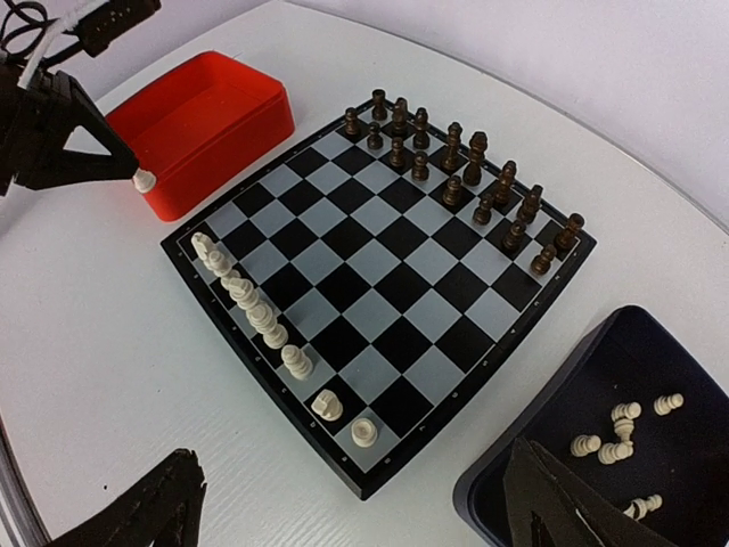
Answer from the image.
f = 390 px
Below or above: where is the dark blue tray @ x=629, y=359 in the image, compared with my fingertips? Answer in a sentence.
The dark blue tray @ x=629, y=359 appears above the fingertips in the image.

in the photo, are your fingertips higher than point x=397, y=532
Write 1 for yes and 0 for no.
1.

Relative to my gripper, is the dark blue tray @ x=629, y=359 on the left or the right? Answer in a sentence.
The side of the gripper that the dark blue tray @ x=629, y=359 is on is the right.

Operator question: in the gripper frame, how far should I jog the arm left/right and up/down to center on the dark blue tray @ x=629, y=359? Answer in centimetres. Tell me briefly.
Go 22.5 cm to the right and 9.0 cm down.

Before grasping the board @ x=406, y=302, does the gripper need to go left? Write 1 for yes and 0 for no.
0

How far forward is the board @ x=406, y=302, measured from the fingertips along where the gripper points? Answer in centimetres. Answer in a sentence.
Projected onto the approach axis, the distance from the fingertips to the board @ x=406, y=302 comes to 18.7 cm.

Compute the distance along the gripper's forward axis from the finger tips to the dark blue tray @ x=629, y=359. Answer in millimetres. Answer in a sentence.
Along where the gripper points, the separation between its tips and the dark blue tray @ x=629, y=359 is 140 mm.

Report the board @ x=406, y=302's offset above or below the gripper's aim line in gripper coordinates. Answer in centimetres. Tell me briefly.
Go 5.8 cm down.

